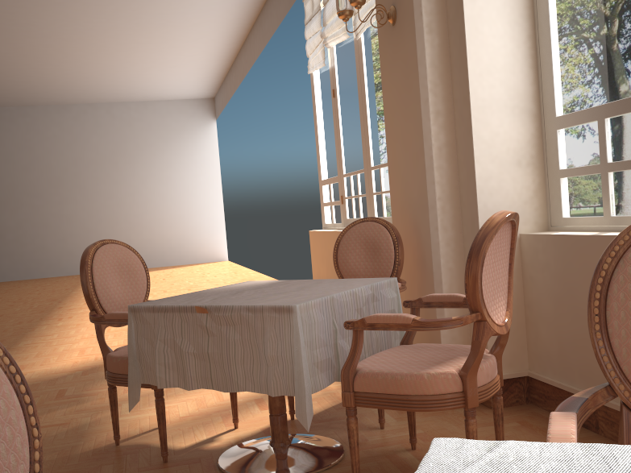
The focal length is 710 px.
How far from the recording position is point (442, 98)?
135 inches

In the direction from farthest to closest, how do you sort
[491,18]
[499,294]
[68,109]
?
[68,109]
[491,18]
[499,294]

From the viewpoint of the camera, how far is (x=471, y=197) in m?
3.34

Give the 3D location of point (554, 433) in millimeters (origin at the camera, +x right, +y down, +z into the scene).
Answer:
(345, 286, 1035)

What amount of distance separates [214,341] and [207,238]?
1513 cm

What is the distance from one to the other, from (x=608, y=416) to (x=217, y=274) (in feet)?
35.9

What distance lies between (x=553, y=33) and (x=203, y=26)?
28.5 feet

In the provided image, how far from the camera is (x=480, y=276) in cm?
223

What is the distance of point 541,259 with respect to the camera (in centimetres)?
316

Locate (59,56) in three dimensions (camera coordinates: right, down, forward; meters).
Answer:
(-4.37, -3.07, 12.18)

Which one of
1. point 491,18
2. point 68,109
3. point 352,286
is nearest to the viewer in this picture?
point 352,286

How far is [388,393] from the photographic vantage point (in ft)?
7.68

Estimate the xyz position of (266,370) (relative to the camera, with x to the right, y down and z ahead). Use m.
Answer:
(-0.17, 0.45, 2.41)

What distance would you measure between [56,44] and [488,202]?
9.92 m

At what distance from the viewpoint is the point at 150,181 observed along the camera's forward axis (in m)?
17.1

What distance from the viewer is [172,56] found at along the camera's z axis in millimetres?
12877

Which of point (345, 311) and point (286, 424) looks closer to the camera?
point (345, 311)

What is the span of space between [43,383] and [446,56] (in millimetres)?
3292

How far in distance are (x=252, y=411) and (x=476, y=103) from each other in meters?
1.85

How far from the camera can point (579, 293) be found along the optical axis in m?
2.90

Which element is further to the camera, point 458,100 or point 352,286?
point 458,100

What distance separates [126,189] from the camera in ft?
55.8

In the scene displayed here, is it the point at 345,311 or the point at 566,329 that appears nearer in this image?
the point at 345,311
